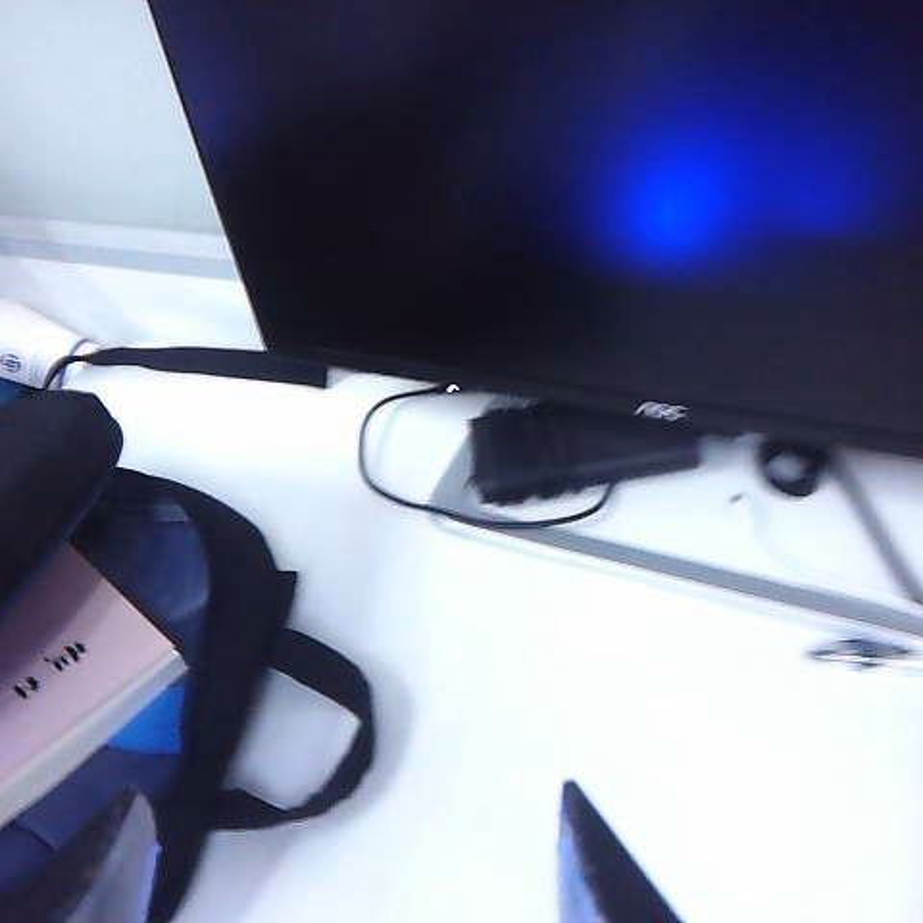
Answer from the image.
Could the gripper sweep through the whole left half of the photo and hit the strap at <304, 658>? Answer: Yes
Suppose this photo were printed on window glass so it reads correctly from indoors. Seen from indoors, is the strap at <304, 658> to the left or right of the book at <70, 664>? Answer: Right
Looking through the wrist camera, on which side of the gripper would you not find the book at <70, 664>: left or right? Answer: Right
